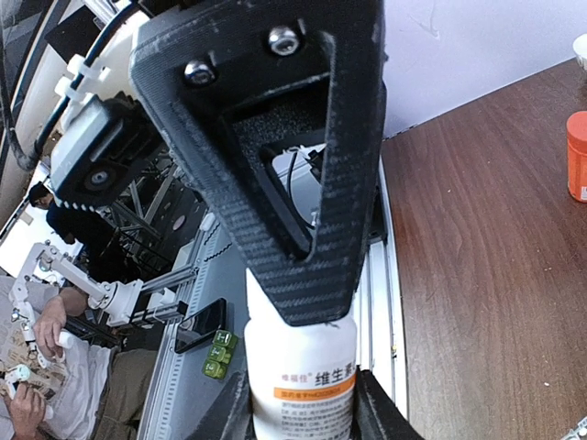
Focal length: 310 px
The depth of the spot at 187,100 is 6 cm.
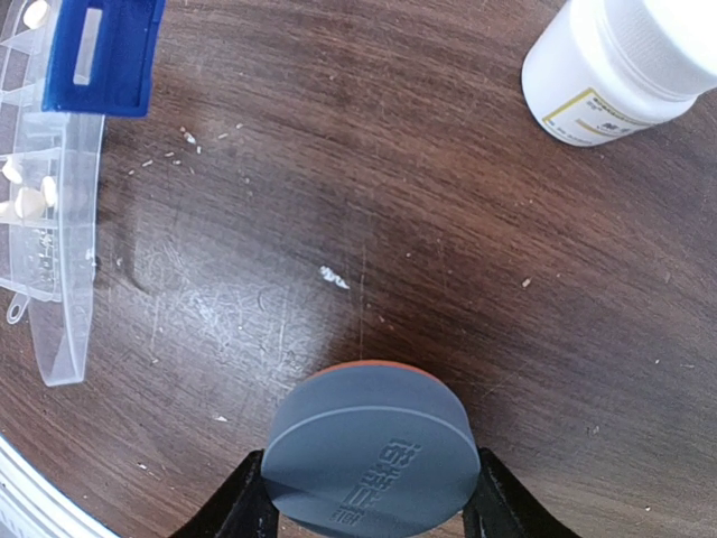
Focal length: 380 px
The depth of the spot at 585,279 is 10 cm.
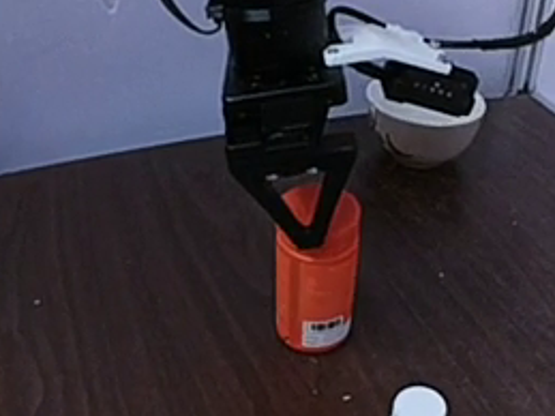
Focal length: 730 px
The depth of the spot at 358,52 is 39 cm.
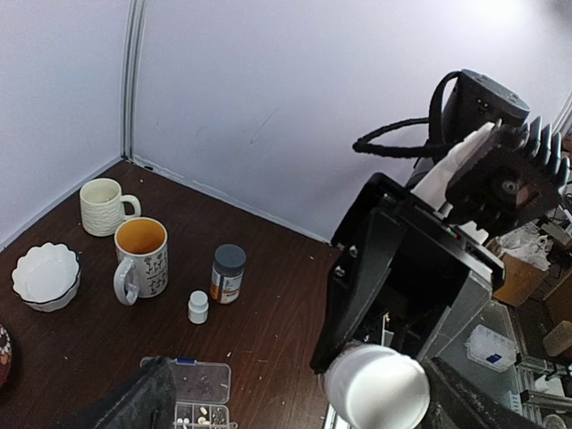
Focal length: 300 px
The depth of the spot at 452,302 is 13 cm.
